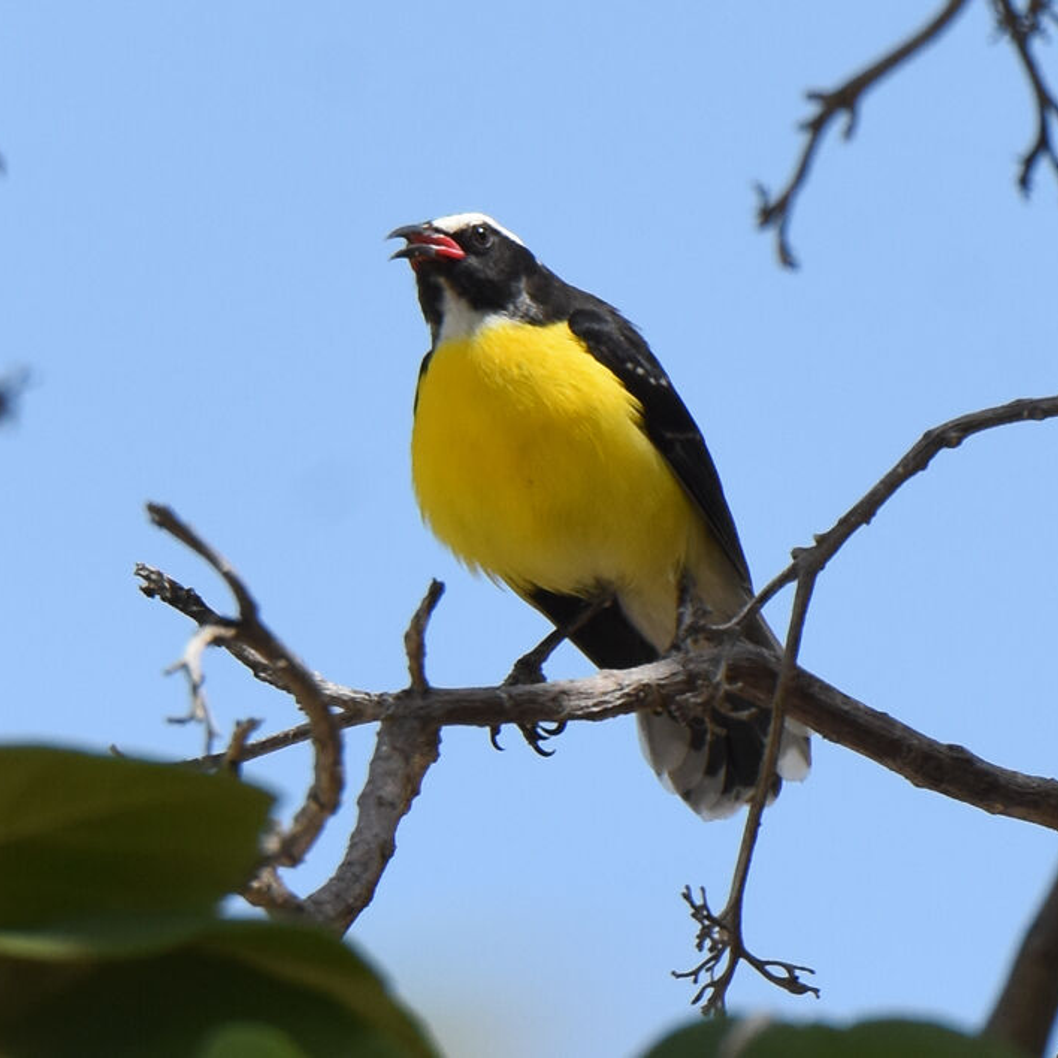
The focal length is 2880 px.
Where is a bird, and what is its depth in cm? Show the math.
Location: (582, 484)
Opposite edges: (429, 223), (770, 797)
Size in pixels = √((770 − 429)² + (797 − 223)²) = 668 px
Physical size ≈ 9.6 cm
Depth = focal length × physical size / size in pixels = 2880 × 9.6 / 668 = 41.4 cm
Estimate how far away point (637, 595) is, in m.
0.42
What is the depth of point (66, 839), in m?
0.18
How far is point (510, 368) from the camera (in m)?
0.41
